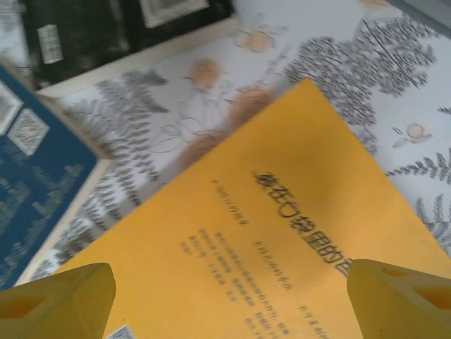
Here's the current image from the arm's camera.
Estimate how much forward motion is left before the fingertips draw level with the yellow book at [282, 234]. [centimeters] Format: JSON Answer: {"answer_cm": 4.9}
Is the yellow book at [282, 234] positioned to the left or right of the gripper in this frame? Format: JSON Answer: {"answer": "right"}
